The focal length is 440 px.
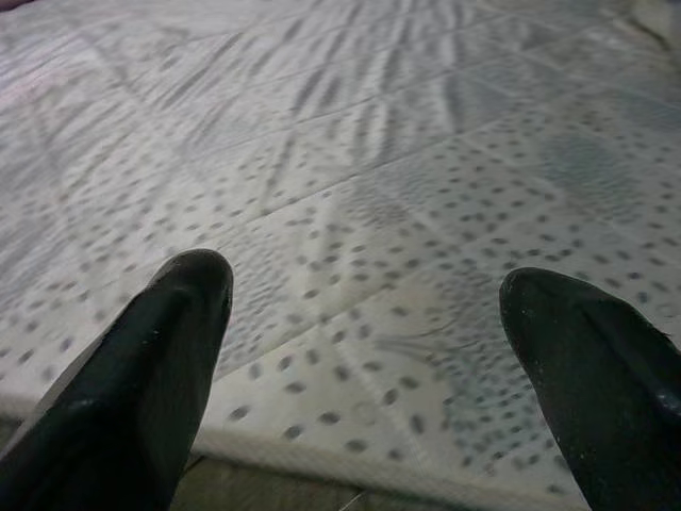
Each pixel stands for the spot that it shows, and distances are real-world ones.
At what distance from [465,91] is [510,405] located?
1.095ft

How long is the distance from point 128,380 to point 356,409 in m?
0.159

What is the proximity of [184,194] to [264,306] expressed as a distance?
0.138 metres

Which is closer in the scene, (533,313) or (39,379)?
(533,313)

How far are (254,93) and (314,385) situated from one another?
1.143 feet

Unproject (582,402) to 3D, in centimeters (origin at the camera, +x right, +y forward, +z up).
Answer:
(4.1, 7.3, -2.5)

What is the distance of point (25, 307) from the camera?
0.872 ft

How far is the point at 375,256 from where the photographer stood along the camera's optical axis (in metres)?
0.274

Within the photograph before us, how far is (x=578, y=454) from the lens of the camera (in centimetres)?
7.5

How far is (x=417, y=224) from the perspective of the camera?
0.959 feet

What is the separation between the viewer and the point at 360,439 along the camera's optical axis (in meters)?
0.194

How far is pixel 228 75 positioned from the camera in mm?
498

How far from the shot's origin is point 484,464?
184mm

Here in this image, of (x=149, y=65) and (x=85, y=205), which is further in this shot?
(x=149, y=65)

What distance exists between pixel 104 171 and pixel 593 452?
1.307 feet

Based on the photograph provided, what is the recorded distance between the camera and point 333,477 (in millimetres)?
186

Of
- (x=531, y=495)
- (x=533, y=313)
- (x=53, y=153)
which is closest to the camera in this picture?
(x=533, y=313)

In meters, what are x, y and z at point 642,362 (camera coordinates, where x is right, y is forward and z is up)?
(0.044, 0.062, -0.015)

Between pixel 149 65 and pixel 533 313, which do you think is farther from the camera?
pixel 149 65

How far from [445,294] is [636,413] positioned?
0.189m

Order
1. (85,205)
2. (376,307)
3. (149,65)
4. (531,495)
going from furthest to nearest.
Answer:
1. (149,65)
2. (85,205)
3. (376,307)
4. (531,495)

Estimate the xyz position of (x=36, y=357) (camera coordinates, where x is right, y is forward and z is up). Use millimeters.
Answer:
(-168, 239, -56)

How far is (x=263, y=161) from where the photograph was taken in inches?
14.19
